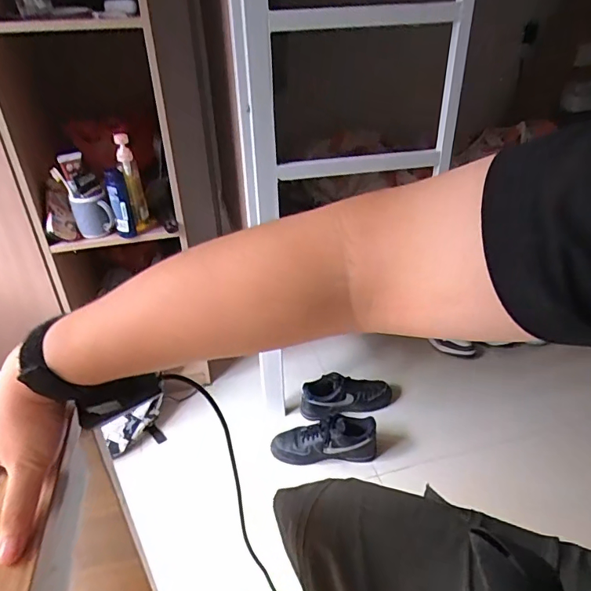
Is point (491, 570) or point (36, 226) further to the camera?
point (36, 226)

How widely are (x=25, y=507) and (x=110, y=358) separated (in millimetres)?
129

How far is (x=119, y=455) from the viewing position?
1319mm

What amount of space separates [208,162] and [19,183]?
0.97 metres

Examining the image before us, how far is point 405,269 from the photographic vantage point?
9.98 inches

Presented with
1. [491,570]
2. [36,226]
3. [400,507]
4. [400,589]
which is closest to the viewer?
[491,570]

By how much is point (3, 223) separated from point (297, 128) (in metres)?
0.84

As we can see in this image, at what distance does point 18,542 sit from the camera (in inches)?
13.00

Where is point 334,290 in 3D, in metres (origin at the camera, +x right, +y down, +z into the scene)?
(0.023, -0.003, 0.274)

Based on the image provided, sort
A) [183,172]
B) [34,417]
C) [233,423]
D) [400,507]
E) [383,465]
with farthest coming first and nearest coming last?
1. [183,172]
2. [233,423]
3. [383,465]
4. [400,507]
5. [34,417]

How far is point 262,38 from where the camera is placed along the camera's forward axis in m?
0.84

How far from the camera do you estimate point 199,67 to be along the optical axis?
5.416 ft

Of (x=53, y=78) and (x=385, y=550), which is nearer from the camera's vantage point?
(x=385, y=550)

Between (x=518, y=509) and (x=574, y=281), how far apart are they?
1.16 m

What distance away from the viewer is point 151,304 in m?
0.31

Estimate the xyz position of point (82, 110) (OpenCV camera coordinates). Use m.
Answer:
(-0.557, -0.483, 1.231)

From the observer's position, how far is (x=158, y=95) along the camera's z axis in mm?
1111

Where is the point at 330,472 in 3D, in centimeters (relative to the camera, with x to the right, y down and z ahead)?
(9.9, 49.9, 132.9)

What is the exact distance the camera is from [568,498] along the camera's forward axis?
1.14 metres

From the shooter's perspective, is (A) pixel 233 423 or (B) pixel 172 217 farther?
(A) pixel 233 423

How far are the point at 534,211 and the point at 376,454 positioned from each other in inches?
48.05

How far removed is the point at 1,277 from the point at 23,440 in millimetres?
1019

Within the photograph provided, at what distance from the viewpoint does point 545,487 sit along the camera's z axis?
3.824 ft
